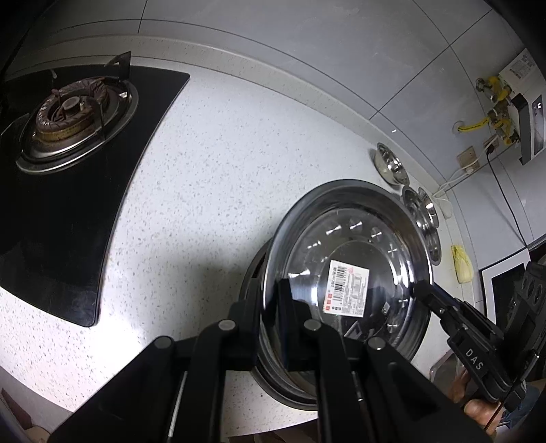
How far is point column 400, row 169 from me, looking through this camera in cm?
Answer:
Roughly 43.9 centimeters from the viewpoint.
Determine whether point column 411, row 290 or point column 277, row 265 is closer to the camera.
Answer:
I'd say point column 277, row 265.
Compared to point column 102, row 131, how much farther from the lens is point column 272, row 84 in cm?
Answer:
Roughly 19.6 centimeters.
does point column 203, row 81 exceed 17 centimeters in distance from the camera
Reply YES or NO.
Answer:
YES.
